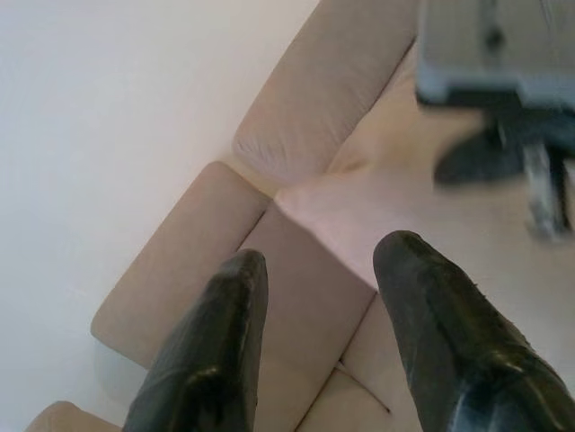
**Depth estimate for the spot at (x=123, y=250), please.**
0.920 meters.

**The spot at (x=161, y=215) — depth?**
0.942 meters.

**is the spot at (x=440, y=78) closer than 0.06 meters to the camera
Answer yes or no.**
No.

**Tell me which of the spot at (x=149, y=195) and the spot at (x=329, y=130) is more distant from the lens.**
The spot at (x=149, y=195).

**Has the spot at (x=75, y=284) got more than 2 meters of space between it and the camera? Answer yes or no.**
No.

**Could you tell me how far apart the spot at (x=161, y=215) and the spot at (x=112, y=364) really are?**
0.402 meters.

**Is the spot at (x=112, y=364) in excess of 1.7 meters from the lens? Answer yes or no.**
No.

